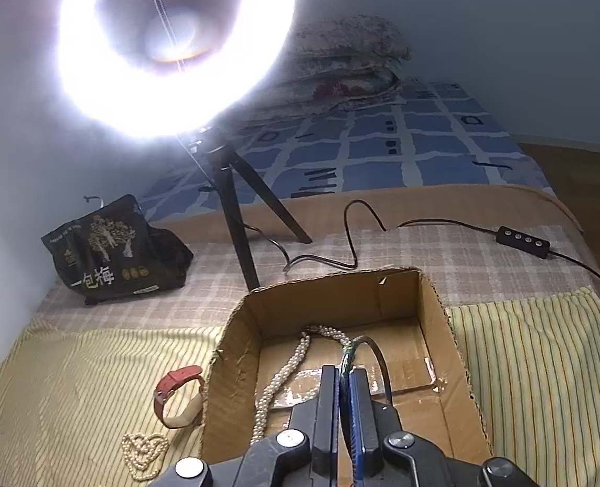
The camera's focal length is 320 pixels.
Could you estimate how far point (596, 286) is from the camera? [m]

0.241 m from the camera.

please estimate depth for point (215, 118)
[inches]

Somewhere near 12.9 in.

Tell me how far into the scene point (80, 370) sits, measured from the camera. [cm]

About 34.7 cm from the camera.

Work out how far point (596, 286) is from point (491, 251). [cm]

They're about 13.8 cm apart.

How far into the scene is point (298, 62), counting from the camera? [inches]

About 36.3 in.

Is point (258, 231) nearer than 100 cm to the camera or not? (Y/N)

Y

